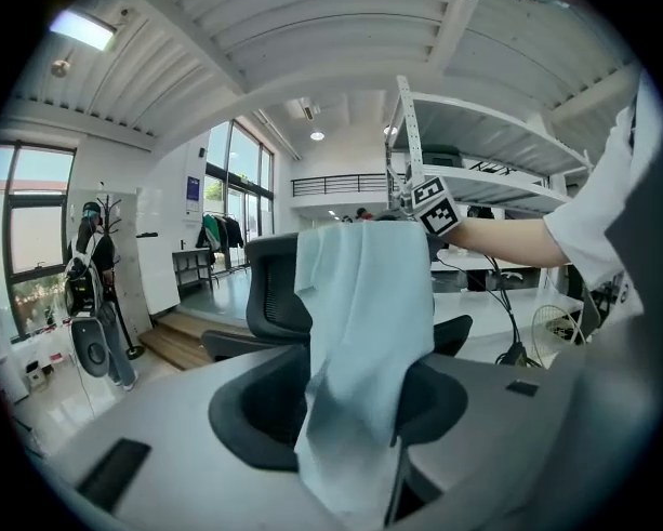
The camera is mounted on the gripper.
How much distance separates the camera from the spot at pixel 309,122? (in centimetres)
473.4 cm
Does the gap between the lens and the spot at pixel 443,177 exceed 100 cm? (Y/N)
N
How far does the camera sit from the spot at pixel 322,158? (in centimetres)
596.1 cm
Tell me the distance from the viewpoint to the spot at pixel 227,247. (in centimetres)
325.0 cm
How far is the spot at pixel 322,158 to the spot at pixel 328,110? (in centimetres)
194.9 cm
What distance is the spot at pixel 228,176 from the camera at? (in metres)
3.525 m
